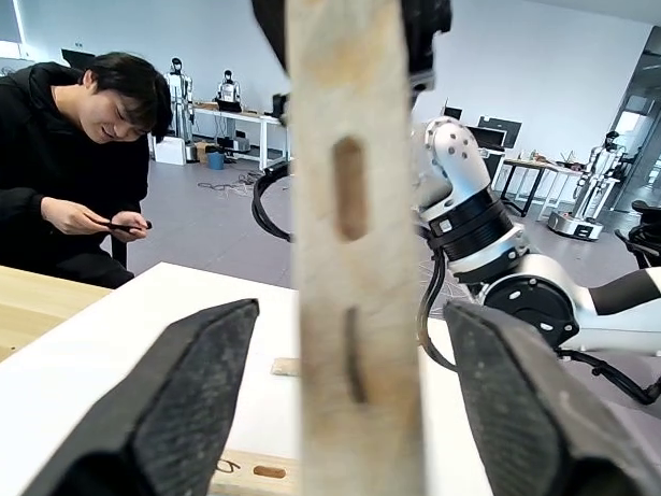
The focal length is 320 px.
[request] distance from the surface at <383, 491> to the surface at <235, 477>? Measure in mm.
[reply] 301 mm
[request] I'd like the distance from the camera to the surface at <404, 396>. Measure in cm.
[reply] 7.9 cm
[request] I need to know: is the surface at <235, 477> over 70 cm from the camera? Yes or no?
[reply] no
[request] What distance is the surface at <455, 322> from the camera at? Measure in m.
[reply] 0.081 m
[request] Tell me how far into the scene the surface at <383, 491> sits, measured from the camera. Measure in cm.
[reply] 7.5 cm
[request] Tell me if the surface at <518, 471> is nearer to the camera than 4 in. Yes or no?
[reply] yes
